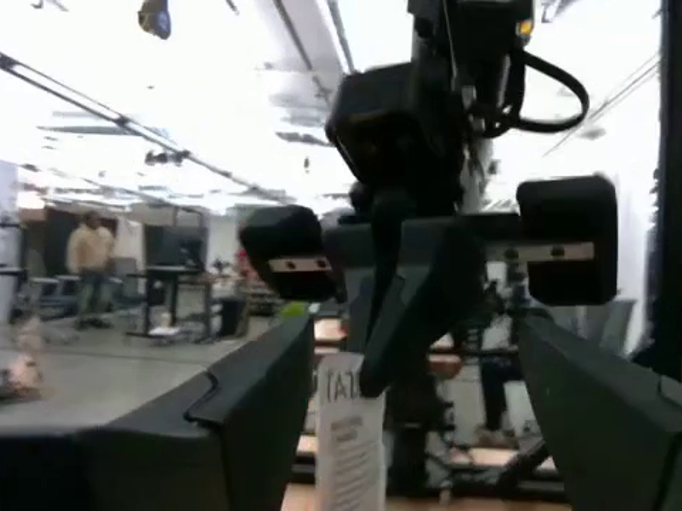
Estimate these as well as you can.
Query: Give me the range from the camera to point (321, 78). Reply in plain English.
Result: The camera is 185.4 inches from point (321, 78).
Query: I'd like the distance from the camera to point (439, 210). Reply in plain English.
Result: Point (439, 210) sits about 8.9 inches away.
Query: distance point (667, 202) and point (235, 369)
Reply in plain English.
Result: It comes to 28.5 inches.
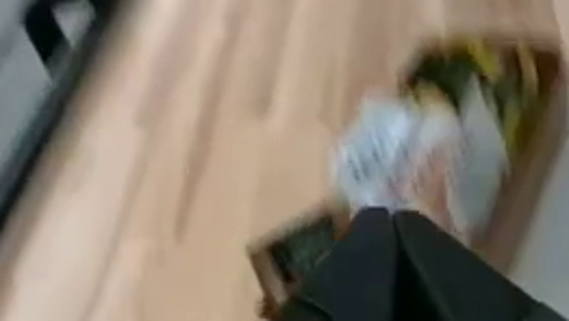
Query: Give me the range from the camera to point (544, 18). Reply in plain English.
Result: The camera is 21.4 inches from point (544, 18).
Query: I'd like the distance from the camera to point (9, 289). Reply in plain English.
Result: Point (9, 289) sits about 19.0 inches away.
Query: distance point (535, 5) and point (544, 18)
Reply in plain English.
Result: It comes to 0.8 inches.
